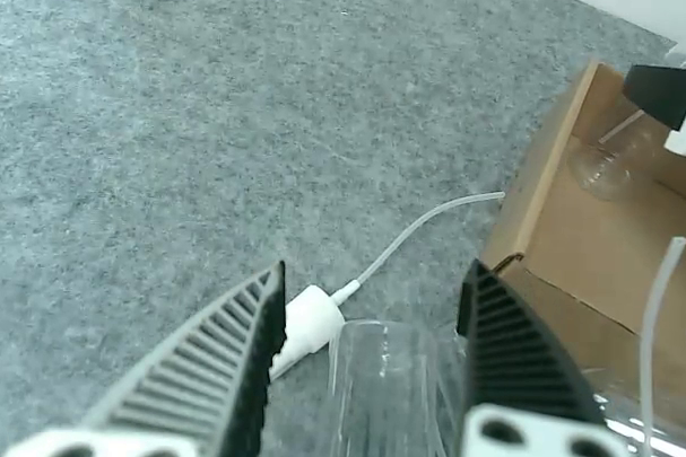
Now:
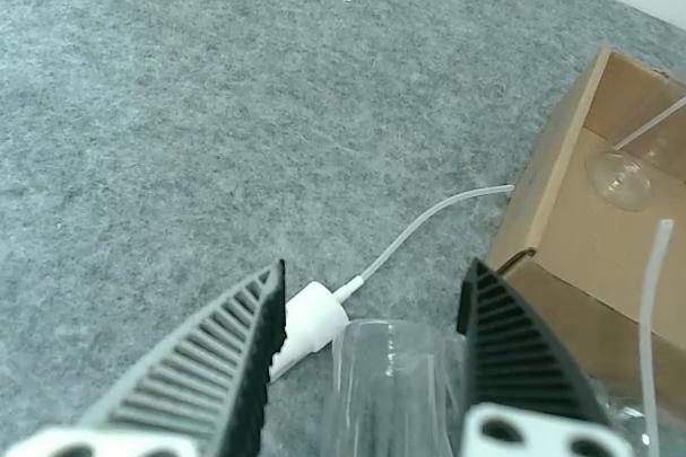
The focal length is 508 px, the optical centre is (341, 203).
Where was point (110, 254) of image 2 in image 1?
[116, 259]
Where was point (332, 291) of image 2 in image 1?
[330, 294]
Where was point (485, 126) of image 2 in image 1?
[478, 136]
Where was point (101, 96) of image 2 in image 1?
[107, 107]
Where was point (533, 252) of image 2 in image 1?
[521, 256]
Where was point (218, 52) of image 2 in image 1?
[220, 64]
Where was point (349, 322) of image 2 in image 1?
[346, 323]
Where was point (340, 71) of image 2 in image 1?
[338, 83]
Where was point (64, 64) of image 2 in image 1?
[72, 77]
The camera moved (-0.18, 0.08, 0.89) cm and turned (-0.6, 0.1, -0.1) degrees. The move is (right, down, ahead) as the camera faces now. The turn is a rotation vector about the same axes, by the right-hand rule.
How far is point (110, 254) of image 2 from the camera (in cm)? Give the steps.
In image 1: (116, 259)
Lens distortion: small
Corrected for the turn = (116, 259) rotated by (0.6, -0.1, 0.1) degrees = (115, 253)
Parallax in x = 115 - 110 = 5 px, too small to triangulate
Depth ≈ 20.3 cm
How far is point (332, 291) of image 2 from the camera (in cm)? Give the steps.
In image 1: (330, 294)
Lens distortion: small
Corrected for the turn = (330, 294) rotated by (0.6, -0.1, 0.1) degrees = (329, 289)
Parallax in x = 329 - 332 = -3 px, too small to triangulate
Depth ≈ 20.8 cm
